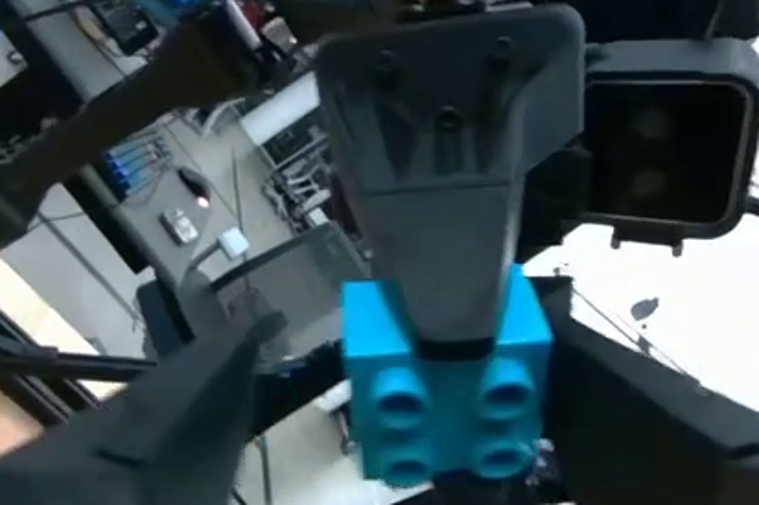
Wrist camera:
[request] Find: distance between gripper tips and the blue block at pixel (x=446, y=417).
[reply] From the end effector fingertips to the blue block at pixel (x=446, y=417) it is 21mm.
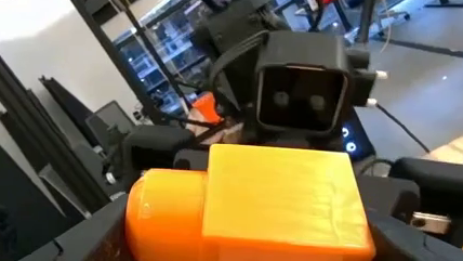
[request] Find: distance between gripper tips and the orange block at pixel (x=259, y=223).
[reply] From the end effector fingertips to the orange block at pixel (x=259, y=223) it is 31mm.
